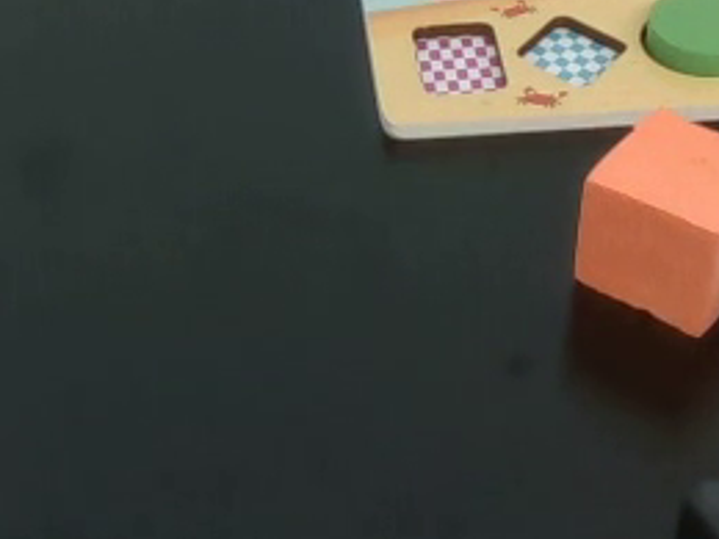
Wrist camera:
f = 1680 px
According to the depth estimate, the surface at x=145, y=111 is 49 cm from the camera.
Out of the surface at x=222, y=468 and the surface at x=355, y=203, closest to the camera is the surface at x=222, y=468.
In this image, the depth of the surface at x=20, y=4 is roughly 53 cm.
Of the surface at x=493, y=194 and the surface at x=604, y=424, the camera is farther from the surface at x=493, y=194.
